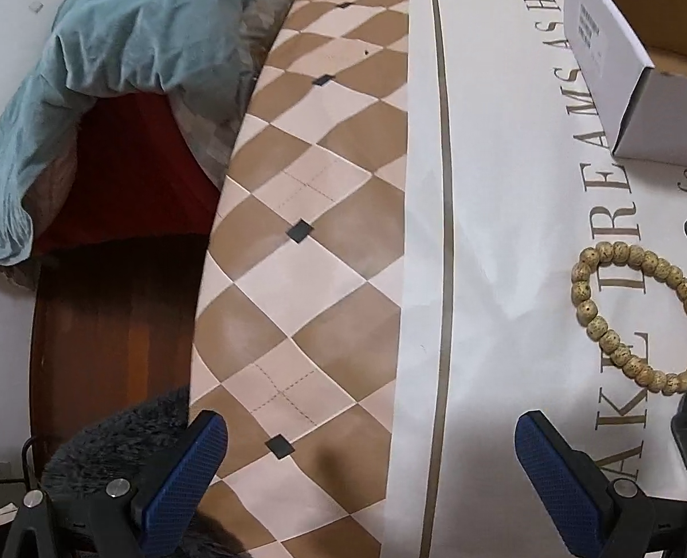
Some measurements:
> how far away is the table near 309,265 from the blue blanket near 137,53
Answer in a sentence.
The direct distance between the blue blanket near 137,53 and the table near 309,265 works out to 27.9 centimetres.
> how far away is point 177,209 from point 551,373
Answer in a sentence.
The direct distance between point 551,373 and point 177,209 works out to 52.5 centimetres.
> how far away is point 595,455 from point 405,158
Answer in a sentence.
The direct distance between point 405,158 and point 595,455 works out to 17.9 centimetres.
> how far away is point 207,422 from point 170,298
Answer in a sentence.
The direct distance between point 170,298 and point 207,422 works out to 85.9 centimetres.
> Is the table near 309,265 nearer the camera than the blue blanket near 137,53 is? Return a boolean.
true
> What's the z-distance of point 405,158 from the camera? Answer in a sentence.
From the viewpoint of this photo, point 405,158 is 18.5 centimetres away.
